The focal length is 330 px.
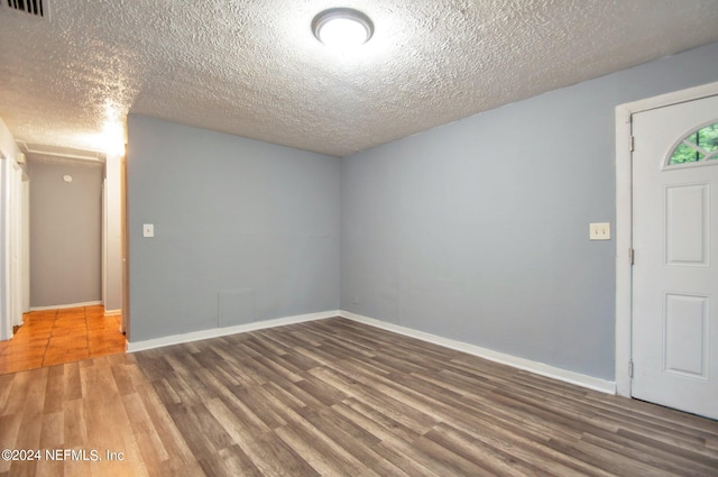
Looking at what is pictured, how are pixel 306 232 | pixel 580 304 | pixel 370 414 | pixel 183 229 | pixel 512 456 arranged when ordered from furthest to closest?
pixel 306 232 > pixel 183 229 > pixel 580 304 > pixel 370 414 > pixel 512 456

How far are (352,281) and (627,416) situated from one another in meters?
3.29

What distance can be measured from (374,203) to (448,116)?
5.03 feet

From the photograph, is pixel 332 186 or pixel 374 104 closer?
pixel 374 104

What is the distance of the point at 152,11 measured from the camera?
1.82m

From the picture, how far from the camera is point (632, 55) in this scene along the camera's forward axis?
2.25 meters

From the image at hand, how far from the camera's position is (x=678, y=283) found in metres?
2.23

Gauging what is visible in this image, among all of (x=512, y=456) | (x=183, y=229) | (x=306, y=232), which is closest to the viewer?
(x=512, y=456)

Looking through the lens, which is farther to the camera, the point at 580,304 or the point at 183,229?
the point at 183,229

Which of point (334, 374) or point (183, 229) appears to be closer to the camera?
point (334, 374)

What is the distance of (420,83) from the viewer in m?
2.67

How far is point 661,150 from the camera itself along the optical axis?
7.52 ft

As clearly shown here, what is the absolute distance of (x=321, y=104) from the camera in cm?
312

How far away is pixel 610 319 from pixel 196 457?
2874mm

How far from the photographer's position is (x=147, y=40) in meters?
2.09

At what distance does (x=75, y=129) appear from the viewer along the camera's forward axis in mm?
3801

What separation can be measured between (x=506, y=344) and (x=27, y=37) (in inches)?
165

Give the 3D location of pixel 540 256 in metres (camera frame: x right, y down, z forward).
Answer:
(1.56, 0.15, 2.86)

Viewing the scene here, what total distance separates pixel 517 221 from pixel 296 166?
2.94 m

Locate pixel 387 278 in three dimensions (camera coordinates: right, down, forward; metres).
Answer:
(0.37, 0.52, 4.29)

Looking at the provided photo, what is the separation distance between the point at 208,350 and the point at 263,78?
2.66 meters

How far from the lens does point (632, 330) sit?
2395mm

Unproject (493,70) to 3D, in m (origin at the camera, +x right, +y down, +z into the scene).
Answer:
(0.98, -1.23, 2.44)
